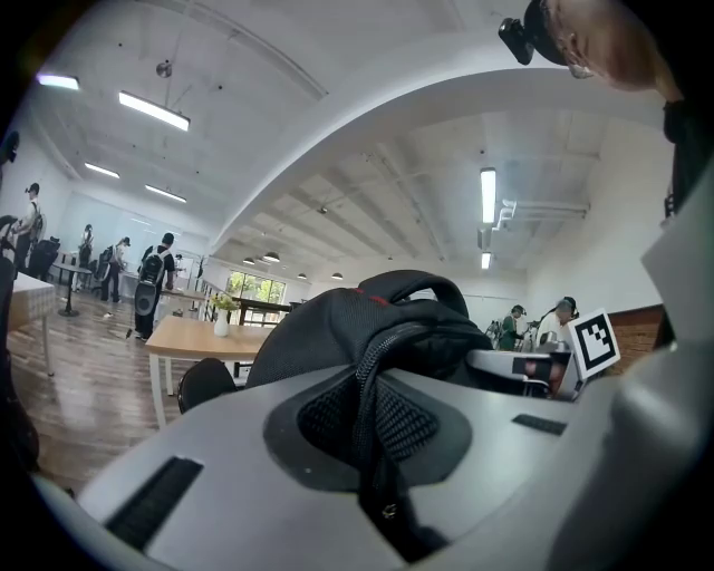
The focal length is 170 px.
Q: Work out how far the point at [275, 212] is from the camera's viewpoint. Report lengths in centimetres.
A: 481.5 centimetres.
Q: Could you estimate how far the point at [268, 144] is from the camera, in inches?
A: 91.1 inches.
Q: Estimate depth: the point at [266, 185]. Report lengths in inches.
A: 56.1 inches.
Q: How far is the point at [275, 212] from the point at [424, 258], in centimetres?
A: 560.9 centimetres.
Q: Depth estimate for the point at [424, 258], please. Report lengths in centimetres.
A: 632.9 centimetres.
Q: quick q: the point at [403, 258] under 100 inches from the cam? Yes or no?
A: No.
